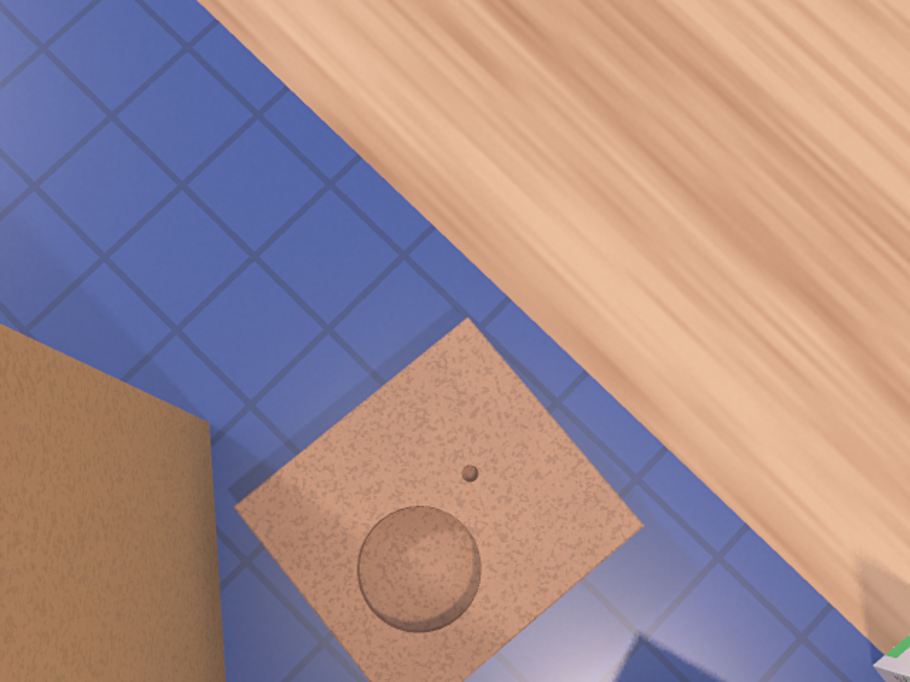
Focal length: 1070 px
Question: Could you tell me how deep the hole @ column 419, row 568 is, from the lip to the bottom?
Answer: approximately 0.009 meters

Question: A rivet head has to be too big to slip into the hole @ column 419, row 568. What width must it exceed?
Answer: approximately 0.033 meters

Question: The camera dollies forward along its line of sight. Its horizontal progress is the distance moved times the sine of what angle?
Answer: approximately 10°

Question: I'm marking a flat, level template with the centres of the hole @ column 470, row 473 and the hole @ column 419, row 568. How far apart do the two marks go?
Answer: approximately 0.028 meters

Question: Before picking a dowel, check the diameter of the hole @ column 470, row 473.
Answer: approximately 0.005 meters

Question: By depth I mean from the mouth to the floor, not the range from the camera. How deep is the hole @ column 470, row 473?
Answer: approximately 0.004 meters

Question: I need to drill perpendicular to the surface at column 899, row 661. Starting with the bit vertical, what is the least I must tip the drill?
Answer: approximately 90°

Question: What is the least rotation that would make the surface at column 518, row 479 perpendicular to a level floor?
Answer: approximately 90°

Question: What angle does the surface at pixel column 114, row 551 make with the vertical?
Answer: approximately 0°

